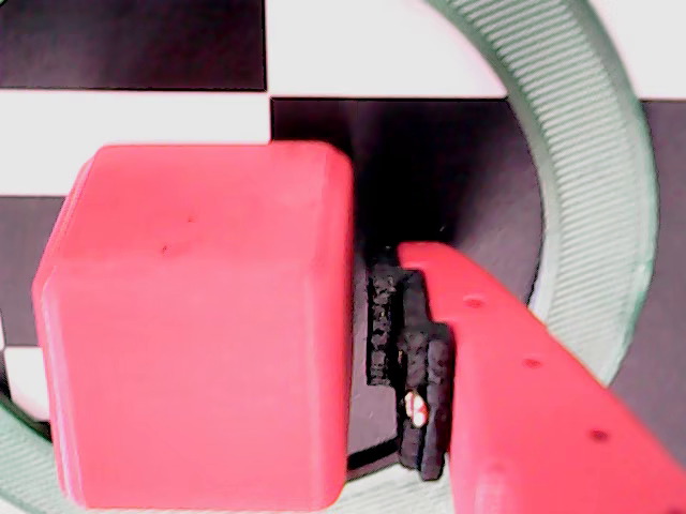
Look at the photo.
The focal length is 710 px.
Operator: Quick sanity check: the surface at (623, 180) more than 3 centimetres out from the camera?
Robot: yes
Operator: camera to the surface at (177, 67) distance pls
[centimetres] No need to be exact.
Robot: 6 centimetres
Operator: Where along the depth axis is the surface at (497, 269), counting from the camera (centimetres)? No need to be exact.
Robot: 7 centimetres
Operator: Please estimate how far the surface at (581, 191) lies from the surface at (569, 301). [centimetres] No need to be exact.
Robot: 1 centimetre
